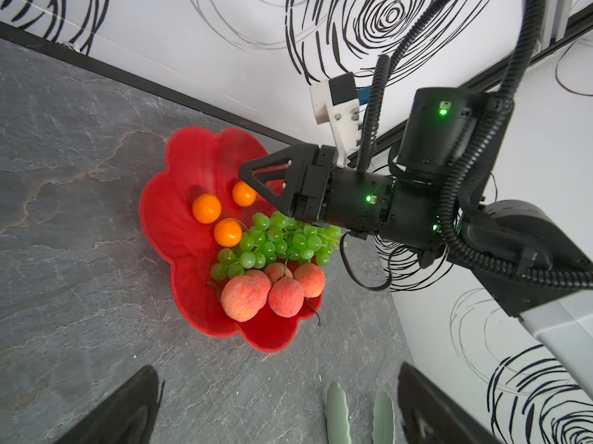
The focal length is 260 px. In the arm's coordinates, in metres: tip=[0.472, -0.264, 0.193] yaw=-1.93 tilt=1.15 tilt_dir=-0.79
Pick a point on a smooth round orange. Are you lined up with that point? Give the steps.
Smooth round orange: at (206, 206)
Going straight down, the gripper lands at: (121, 384)
Error right in the image ≈ 0.035 m
Error up in the image ≈ 0.164 m
Image right, in the arm's axes = (cos(yaw), sin(yaw)) = (cos(-1.93), sin(-1.93)) = (-0.352, -0.936)
Image up, in the arm's axes = (-sin(yaw), cos(yaw)) = (0.936, -0.352)
Move = error right × image right + error up × image up = 0.035 × (-0.352, -0.936) + 0.164 × (0.936, -0.352) = (0.141, -0.090) m
New position = tip + move = (0.472, -0.264) + (0.141, -0.090) = (0.613, -0.354) m
Distance to move = √(0.141² + (-0.090)²) = 0.167 m
Lined up (within 0.02 m)? 0.167 ≥ 0.02, so no
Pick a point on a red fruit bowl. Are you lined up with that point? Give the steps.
Red fruit bowl: at (203, 156)
Going straight down, the gripper lands at: (121, 384)
Error right in the image ≈ 0.019 m
Error up in the image ≈ 0.219 m
Image right, in the arm's axes = (cos(yaw), sin(yaw)) = (cos(-1.93), sin(-1.93)) = (-0.352, -0.936)
Image up, in the arm's axes = (-sin(yaw), cos(yaw)) = (0.936, -0.352)
Move = error right × image right + error up × image up = 0.019 × (-0.352, -0.936) + 0.219 × (0.936, -0.352) = (0.198, -0.095) m
New position = tip + move = (0.472, -0.264) + (0.198, -0.095) = (0.670, -0.359) m
Distance to move = √(0.198² + (-0.095)²) = 0.220 m
Lined up (within 0.02 m)? 0.220 ≥ 0.02, so no
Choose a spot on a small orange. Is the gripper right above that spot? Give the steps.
Small orange: at (244, 198)
Going straight down, the gripper lands at: (121, 384)
Error right in the image ≈ 0.085 m
Error up in the image ≈ 0.197 m
Image right, in the arm's axes = (cos(yaw), sin(yaw)) = (cos(-1.93), sin(-1.93)) = (-0.352, -0.936)
Image up, in the arm's axes = (-sin(yaw), cos(yaw)) = (0.936, -0.352)
Move = error right × image right + error up × image up = 0.085 × (-0.352, -0.936) + 0.197 × (0.936, -0.352) = (0.154, -0.149) m
New position = tip + move = (0.472, -0.264) + (0.154, -0.149) = (0.626, -0.413) m
Distance to move = √(0.154² + (-0.149)²) = 0.214 m
Lined up (within 0.02 m)? 0.214 ≥ 0.02, so no
